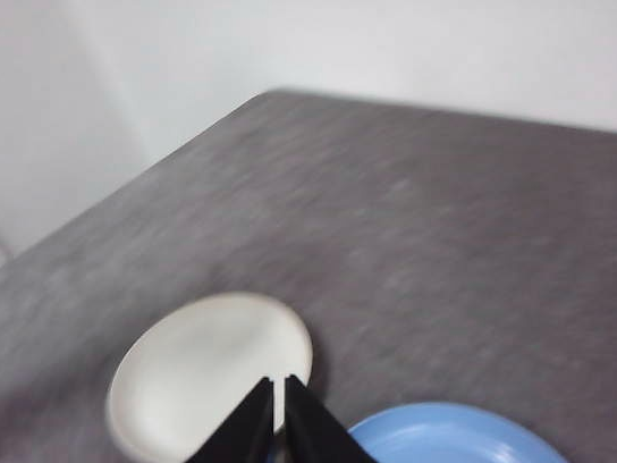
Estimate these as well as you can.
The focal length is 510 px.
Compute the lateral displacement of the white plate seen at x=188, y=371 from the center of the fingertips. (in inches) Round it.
4 in to the left
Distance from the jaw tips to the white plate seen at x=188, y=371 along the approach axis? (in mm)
Approx. 343 mm
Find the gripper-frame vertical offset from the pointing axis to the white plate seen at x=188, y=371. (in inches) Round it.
8 in down
